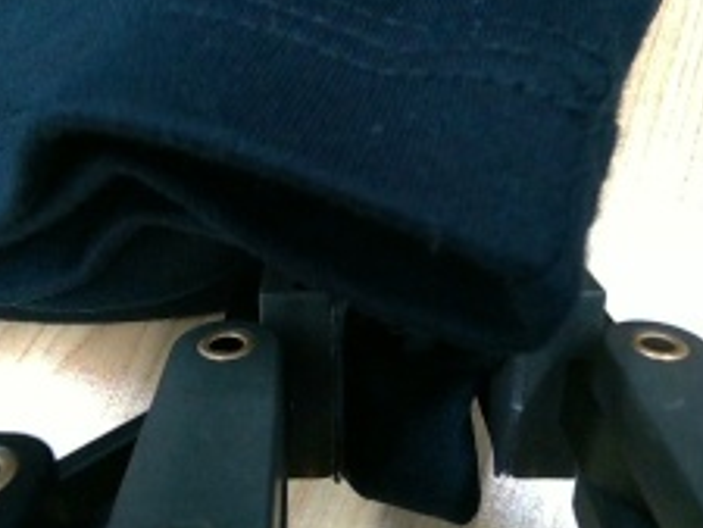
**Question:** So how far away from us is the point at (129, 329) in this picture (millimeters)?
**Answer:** About 94mm

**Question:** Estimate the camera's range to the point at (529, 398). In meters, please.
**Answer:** About 0.083m

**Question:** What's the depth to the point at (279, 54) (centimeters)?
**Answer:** About 7.3cm

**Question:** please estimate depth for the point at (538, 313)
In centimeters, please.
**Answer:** About 7.3cm

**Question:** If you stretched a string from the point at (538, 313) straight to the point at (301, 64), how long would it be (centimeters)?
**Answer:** About 3.7cm

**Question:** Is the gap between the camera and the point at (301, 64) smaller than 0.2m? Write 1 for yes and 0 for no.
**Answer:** 1

